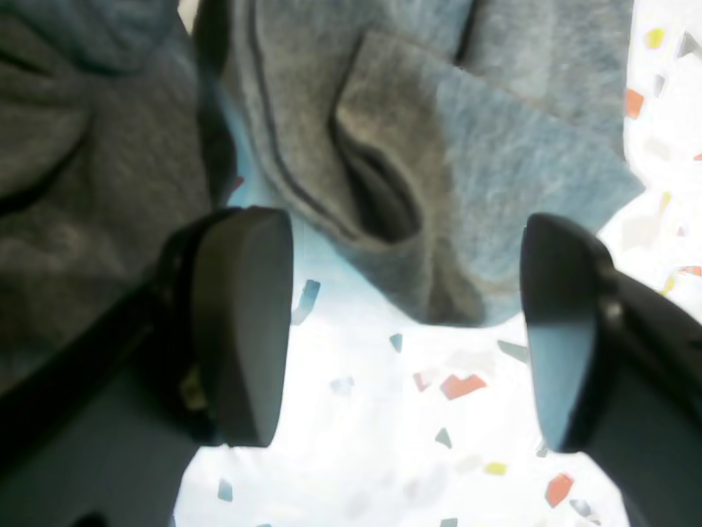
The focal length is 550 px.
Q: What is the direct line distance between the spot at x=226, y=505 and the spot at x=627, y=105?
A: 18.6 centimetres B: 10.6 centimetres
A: A
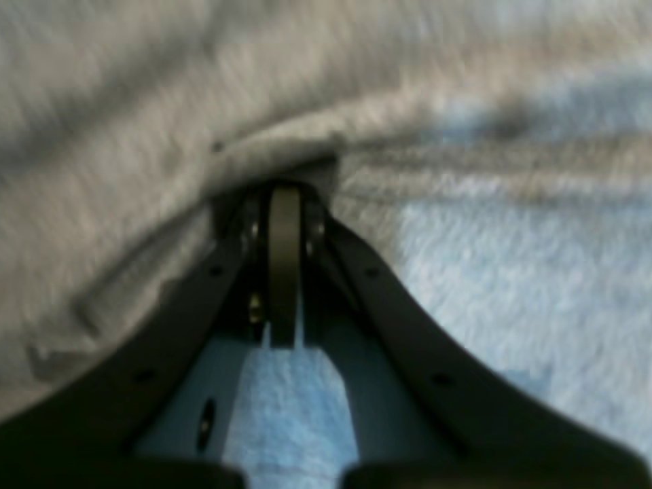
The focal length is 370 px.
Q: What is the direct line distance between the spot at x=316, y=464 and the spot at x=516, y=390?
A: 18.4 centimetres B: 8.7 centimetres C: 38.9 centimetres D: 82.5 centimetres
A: B
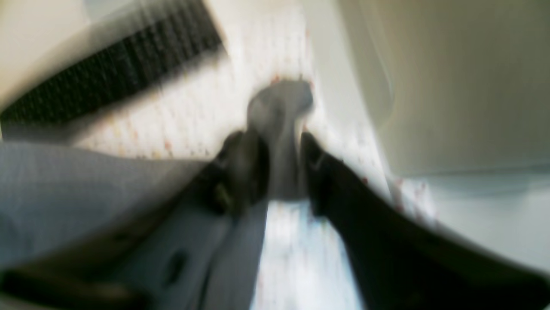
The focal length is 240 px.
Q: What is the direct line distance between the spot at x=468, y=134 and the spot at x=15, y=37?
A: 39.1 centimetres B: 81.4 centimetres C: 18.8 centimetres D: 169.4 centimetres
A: B
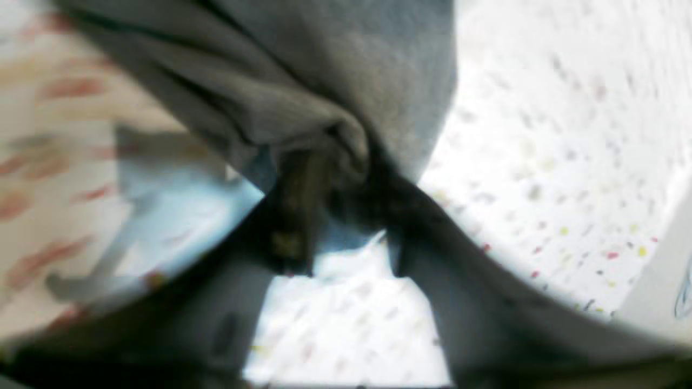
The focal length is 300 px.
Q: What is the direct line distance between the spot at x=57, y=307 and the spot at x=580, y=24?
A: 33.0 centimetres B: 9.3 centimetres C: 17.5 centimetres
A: A
